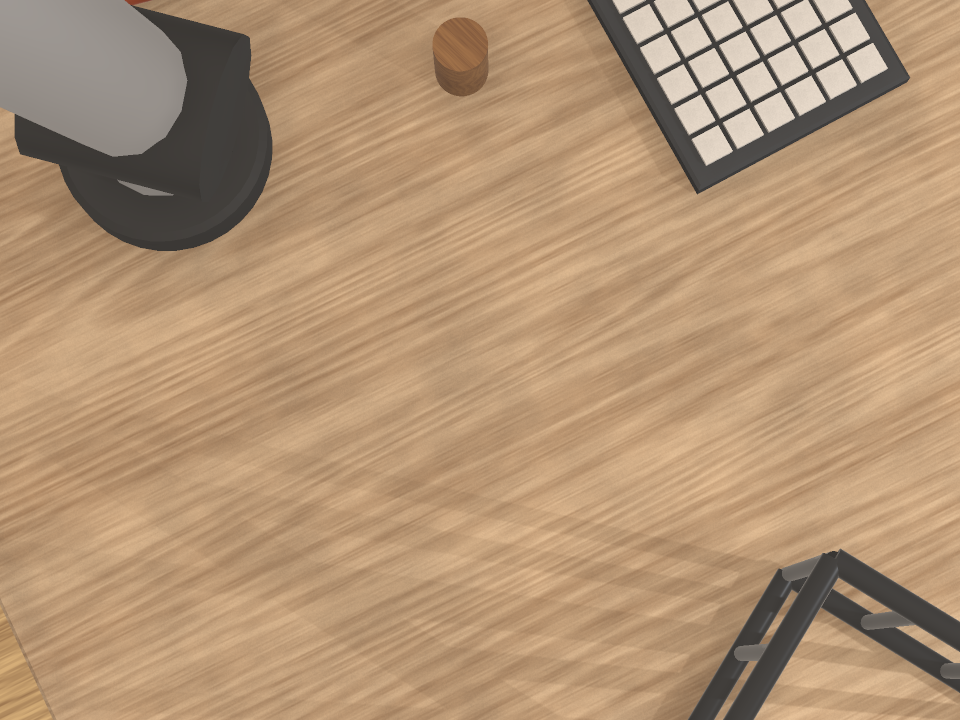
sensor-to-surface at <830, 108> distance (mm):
1182
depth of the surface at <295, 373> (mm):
1178
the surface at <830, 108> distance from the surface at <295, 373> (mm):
319
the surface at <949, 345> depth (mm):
1178
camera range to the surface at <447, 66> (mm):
1149
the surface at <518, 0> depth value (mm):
1206
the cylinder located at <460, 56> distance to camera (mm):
1149
